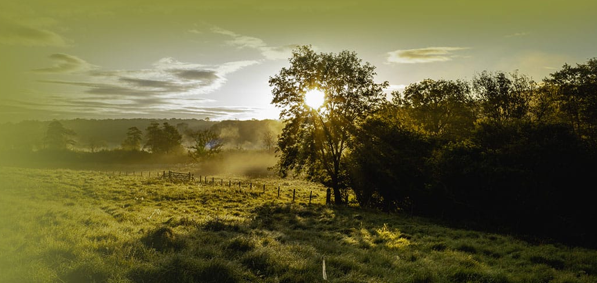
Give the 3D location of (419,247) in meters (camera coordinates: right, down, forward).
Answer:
(5.56, 4.88, 14.54)

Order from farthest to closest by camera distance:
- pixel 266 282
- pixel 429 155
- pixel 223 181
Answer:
pixel 223 181 → pixel 429 155 → pixel 266 282

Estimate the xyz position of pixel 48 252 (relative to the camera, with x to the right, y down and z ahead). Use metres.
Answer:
(-7.04, 3.14, 8.70)

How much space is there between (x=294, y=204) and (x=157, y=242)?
19.6 m

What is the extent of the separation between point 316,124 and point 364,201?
9214mm

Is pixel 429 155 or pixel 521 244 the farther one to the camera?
pixel 429 155

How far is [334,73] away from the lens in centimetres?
3123

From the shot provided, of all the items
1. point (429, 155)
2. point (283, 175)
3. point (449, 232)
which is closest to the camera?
point (449, 232)

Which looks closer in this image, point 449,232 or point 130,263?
point 130,263

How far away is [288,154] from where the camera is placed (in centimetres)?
3241

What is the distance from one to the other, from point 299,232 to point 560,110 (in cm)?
2869

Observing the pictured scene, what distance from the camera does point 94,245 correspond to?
31.6ft

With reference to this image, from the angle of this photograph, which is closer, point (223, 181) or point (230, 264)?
point (230, 264)

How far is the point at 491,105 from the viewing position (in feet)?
122

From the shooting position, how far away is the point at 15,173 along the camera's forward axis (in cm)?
3835

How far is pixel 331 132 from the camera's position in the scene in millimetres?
32661

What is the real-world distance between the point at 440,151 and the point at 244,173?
162ft

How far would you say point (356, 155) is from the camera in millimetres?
30853

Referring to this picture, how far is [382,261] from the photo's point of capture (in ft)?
36.9

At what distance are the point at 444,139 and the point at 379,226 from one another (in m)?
12.9

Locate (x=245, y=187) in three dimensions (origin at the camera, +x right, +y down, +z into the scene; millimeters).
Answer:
(-6656, 5798, 39058)

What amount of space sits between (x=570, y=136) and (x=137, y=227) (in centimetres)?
2478

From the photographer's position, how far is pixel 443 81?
4204 cm
